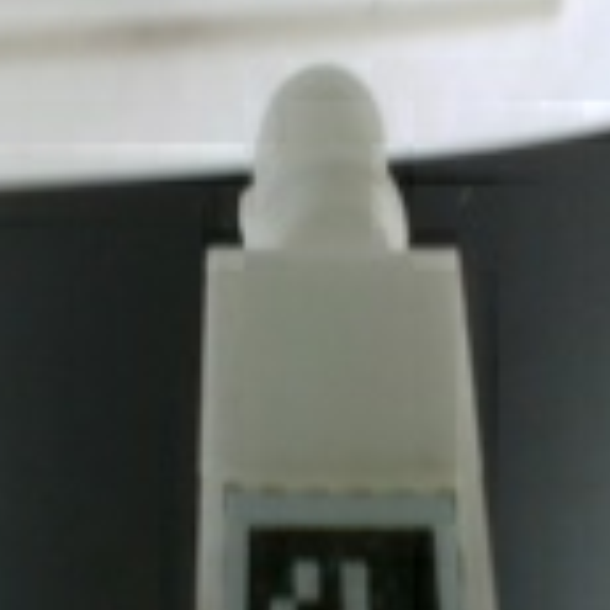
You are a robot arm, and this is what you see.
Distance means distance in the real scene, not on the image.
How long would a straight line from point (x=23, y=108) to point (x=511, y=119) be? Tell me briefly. The distance is about 10.9 cm.
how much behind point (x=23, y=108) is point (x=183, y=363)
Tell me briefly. 8.5 cm more distance.
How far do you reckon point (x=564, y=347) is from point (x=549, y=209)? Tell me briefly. My estimate is 3.8 cm.
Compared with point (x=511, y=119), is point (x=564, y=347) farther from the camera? yes
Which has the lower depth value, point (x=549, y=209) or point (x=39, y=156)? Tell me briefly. Point (x=39, y=156) is closer to the camera.
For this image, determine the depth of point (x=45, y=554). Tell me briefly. Roughly 32.4 cm.
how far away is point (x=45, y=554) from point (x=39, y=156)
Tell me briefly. I get 15.4 cm.
